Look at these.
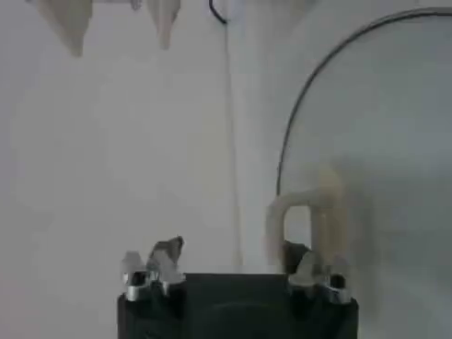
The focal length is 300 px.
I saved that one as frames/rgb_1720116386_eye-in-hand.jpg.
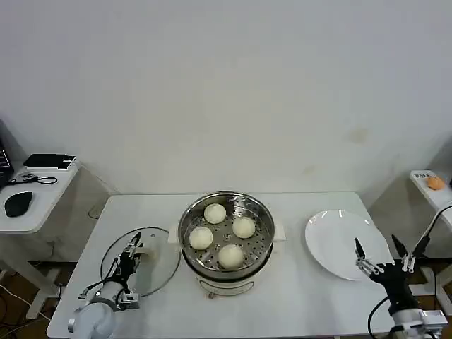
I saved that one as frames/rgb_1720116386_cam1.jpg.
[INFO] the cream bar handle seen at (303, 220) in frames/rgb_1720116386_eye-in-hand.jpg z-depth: 308 millimeters
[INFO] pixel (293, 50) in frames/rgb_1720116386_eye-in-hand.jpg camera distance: 298 millimeters
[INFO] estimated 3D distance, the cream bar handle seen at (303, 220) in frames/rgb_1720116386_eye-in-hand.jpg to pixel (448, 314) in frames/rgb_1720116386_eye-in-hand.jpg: 155 millimeters
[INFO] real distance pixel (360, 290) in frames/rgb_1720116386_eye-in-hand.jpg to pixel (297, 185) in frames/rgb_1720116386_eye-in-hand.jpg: 116 millimeters
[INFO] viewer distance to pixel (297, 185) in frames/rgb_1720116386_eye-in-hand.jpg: 311 millimeters
